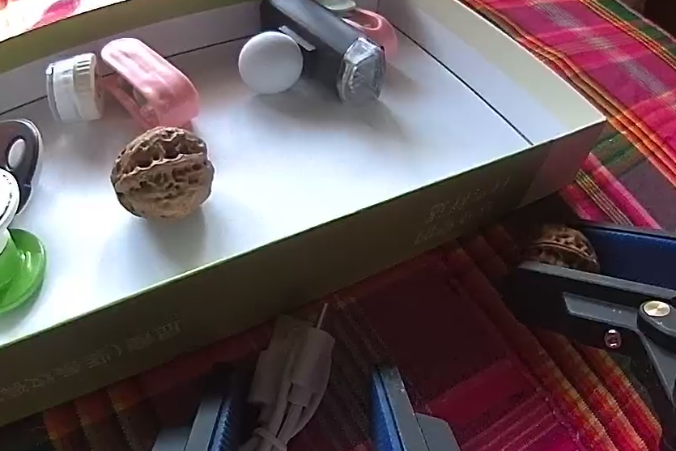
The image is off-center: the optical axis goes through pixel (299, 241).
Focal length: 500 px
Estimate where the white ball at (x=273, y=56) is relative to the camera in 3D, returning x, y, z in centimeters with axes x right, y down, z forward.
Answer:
(-1.2, -7.7, 18.9)
